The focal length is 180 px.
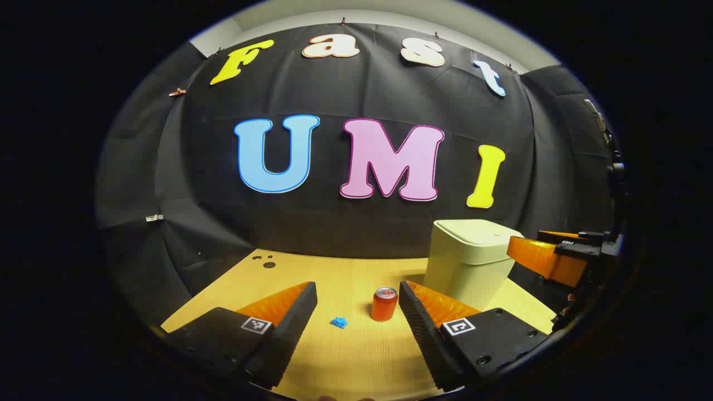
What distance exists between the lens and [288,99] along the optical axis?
1.705 ft

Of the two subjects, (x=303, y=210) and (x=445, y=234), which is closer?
(x=445, y=234)

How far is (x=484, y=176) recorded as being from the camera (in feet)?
1.998

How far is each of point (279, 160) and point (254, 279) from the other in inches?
19.89

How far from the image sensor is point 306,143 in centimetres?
57.2

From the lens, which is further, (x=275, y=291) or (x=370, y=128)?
(x=370, y=128)

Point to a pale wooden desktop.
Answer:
[356,356]

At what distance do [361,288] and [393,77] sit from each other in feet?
2.926

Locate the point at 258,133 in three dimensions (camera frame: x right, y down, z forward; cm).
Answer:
(-36.7, -30.4, 53.8)

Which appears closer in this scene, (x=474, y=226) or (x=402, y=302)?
(x=402, y=302)

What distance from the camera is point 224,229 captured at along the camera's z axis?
645 mm

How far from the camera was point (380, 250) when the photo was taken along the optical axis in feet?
2.354

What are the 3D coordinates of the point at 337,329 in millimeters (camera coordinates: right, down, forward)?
(-50, 364, 355)

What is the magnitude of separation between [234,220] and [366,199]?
568 millimetres

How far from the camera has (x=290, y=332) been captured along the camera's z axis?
0.076 meters

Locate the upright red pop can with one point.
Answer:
(384, 304)

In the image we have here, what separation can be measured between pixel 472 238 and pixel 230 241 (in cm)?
90.1

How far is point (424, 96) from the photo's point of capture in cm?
53.4

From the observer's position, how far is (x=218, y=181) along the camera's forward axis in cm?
56.9

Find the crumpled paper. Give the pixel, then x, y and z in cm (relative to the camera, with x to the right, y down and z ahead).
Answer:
[338,322], at (-4.6, 33.5, 36.0)
